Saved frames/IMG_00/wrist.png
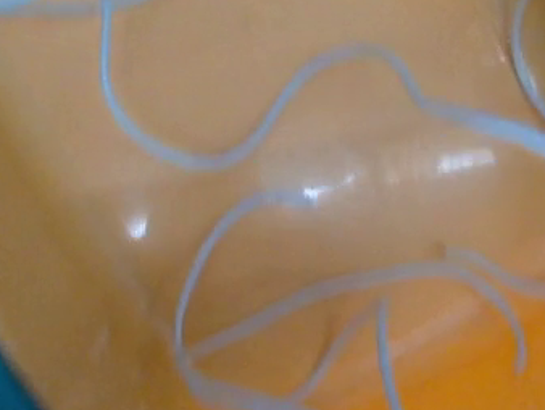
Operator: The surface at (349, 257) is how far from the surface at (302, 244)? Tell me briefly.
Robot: Straight line: 0.6 inches.
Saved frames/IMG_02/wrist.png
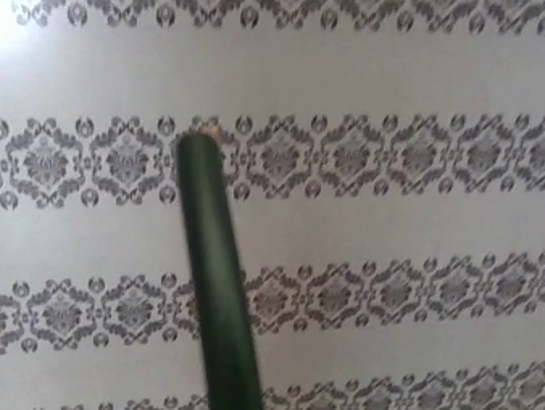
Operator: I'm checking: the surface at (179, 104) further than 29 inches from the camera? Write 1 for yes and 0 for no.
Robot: 0
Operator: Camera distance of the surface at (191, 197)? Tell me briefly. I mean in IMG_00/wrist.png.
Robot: Close to 7.0 inches.
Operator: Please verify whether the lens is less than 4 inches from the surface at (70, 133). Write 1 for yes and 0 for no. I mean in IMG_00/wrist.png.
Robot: 0
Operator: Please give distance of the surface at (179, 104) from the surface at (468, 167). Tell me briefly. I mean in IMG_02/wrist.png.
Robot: About 10.0 inches.
